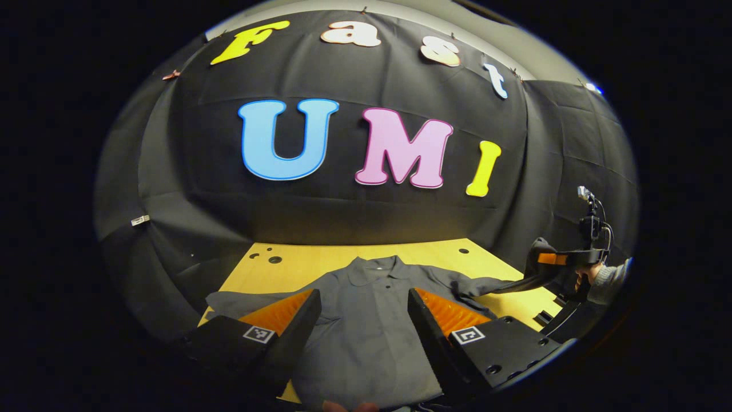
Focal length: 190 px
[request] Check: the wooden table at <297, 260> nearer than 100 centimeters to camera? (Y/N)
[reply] Y
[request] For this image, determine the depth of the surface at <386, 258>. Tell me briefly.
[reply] Roughly 69.9 centimeters from the viewpoint.
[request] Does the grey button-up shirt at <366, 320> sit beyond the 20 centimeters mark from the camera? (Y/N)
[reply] Y
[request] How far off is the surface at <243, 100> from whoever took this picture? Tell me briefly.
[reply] 40.1 centimeters, roughly.
